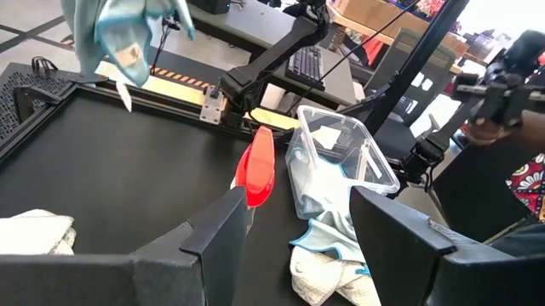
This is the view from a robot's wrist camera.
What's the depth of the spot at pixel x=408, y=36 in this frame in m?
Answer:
about 1.77 m
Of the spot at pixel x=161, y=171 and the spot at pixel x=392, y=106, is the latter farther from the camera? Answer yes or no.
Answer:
yes
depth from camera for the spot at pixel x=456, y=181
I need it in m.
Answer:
about 2.26 m
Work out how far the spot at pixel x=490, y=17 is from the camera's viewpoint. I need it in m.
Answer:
about 3.38 m
